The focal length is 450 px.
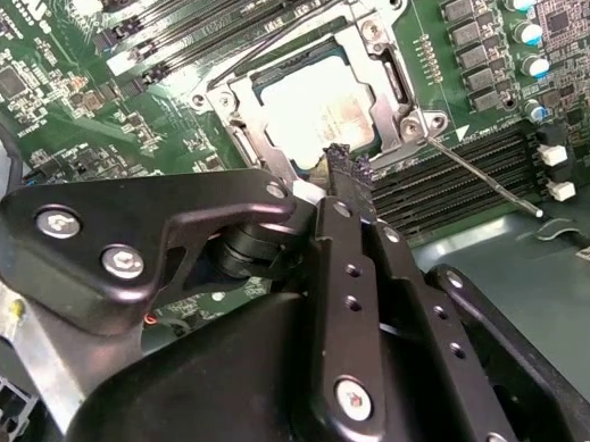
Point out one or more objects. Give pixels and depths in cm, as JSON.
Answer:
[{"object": "circuit board", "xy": [44, 133], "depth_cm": 21.6}]

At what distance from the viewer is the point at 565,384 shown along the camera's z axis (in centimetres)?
9.3

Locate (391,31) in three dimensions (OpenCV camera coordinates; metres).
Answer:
(0.039, -0.078, 0.181)

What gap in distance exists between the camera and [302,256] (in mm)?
111

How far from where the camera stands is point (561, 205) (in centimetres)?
21.7

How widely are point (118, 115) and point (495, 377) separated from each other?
187 millimetres

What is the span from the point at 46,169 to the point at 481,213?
220 mm

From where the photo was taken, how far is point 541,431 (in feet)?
0.28

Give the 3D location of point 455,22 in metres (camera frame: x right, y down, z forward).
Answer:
(0.065, -0.081, 0.180)

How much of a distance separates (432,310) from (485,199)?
5.84 inches

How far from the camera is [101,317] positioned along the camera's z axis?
68mm

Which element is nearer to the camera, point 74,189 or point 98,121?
point 74,189

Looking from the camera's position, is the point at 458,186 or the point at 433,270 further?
the point at 458,186

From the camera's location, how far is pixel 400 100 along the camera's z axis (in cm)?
19.7

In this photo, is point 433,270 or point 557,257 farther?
point 557,257

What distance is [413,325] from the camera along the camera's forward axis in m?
0.09

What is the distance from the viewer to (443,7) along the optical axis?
0.580 feet

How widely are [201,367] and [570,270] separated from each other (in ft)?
0.59
